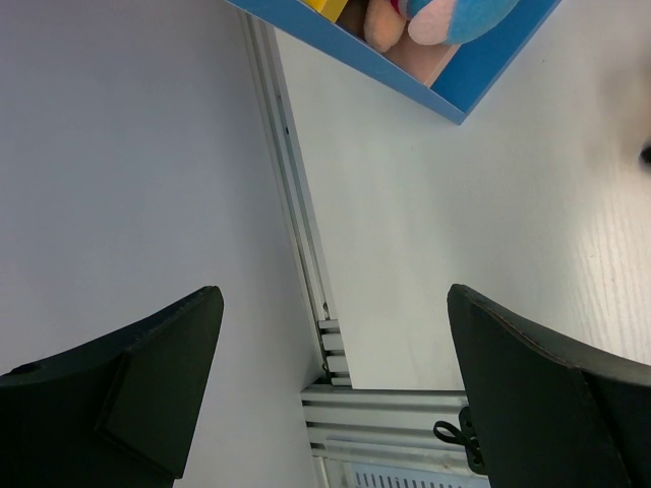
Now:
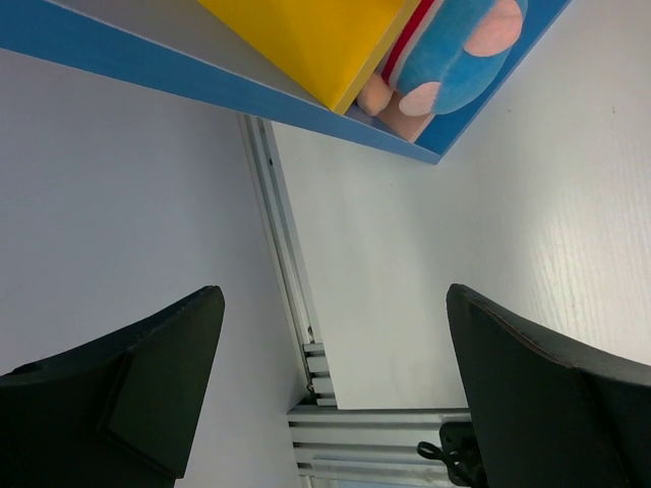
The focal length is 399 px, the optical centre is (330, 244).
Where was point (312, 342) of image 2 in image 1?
[328, 318]
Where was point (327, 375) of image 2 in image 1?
[342, 354]
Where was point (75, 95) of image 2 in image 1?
[81, 52]
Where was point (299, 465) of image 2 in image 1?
[312, 445]
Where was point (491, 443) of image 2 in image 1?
on the gripper
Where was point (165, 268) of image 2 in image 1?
[173, 235]
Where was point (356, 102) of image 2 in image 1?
[361, 32]
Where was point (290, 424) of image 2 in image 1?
[303, 403]
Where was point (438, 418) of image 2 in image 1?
[458, 401]
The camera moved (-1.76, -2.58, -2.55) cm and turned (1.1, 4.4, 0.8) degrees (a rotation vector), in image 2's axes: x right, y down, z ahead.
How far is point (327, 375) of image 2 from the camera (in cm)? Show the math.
In image 1: (342, 354)
Lens distortion: small
With the camera's turn undone = (342, 354) rotated by (-1.1, -4.4, -0.8) degrees = (313, 362)
Parallax in x = 313 - 327 = -14 px
Pixels from centre = 313 - 330 = -17 px
Depth = (focal length * move right - pixels from centre * move ahead) / parallax = (399 * (-1.76) - (-17) * (-2.55)) / (-14) = (-702.24 - 43.35) / (-14) = -745.59 / (-14) = 53.3 cm
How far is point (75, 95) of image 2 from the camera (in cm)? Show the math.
In image 1: (81, 52)
Lens distortion: small
With the camera's turn undone = (81, 52) rotated by (-1.1, -4.4, -0.8) degrees = (36, 55)
Parallax in y = 55 - 95 = -40 px
Pixels from centre = 55 - 244 = -189 px
Depth = (focal length * move down - pixels from centre * move ahead) / parallax = (399 * (-2.58) - (-189) * (-2.55)) / (-40) = (-1029.42 - 481.95) / (-40) = -1511.37 / (-40) = 37.8 cm
